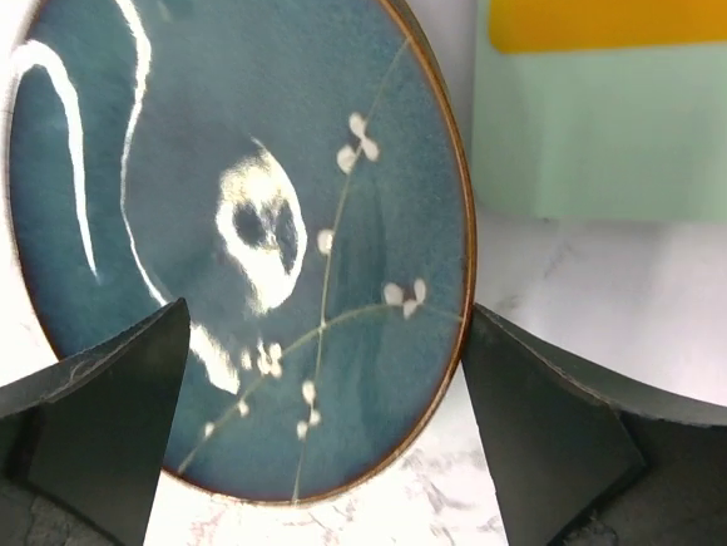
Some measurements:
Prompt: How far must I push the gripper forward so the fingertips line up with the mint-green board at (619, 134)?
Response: 1.2 in

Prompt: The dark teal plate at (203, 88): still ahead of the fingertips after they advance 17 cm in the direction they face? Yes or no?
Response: No

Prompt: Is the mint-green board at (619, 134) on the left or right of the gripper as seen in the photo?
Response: Right

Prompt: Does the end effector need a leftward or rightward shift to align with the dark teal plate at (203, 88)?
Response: Left

